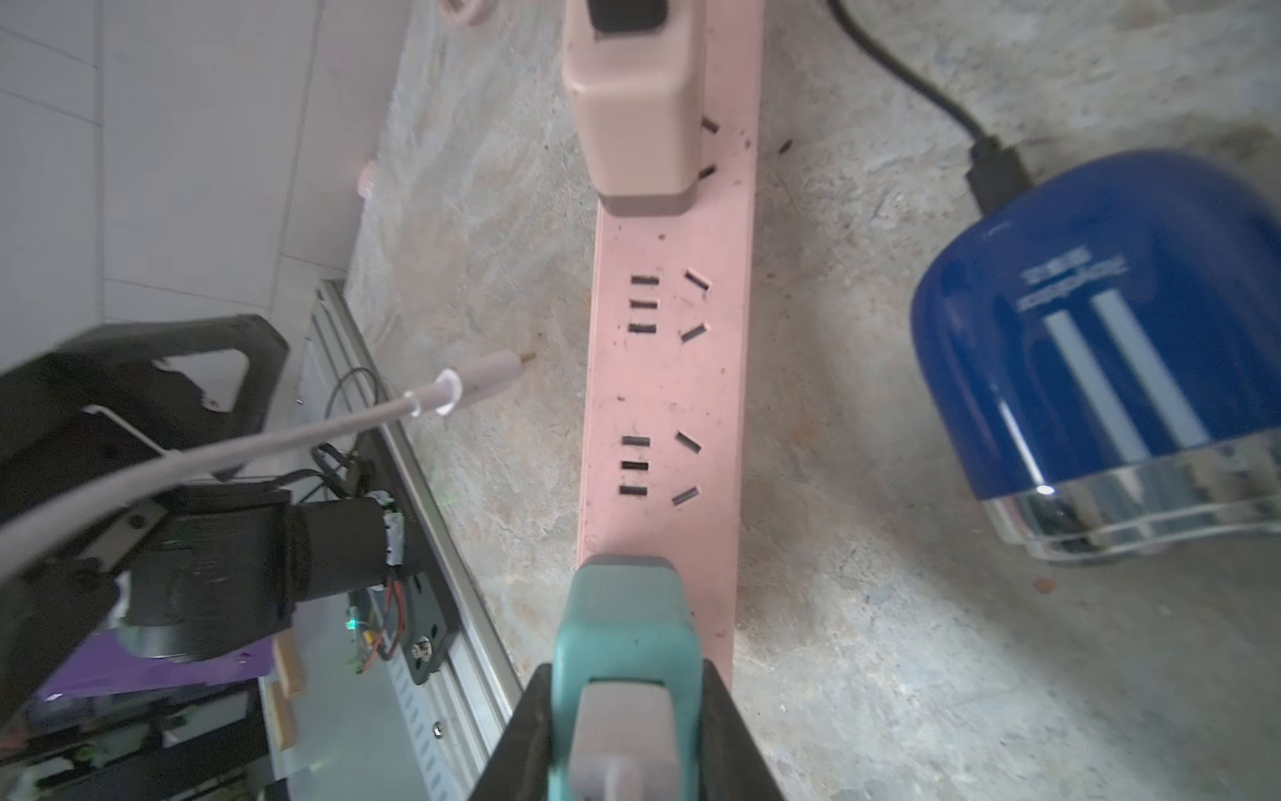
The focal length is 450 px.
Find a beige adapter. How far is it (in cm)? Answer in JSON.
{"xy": [634, 43], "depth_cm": 8.7}
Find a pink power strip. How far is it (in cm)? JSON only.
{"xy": [673, 265], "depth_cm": 11.4}
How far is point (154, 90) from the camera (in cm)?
34.8
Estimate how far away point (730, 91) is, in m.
0.114
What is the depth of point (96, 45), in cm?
32.1
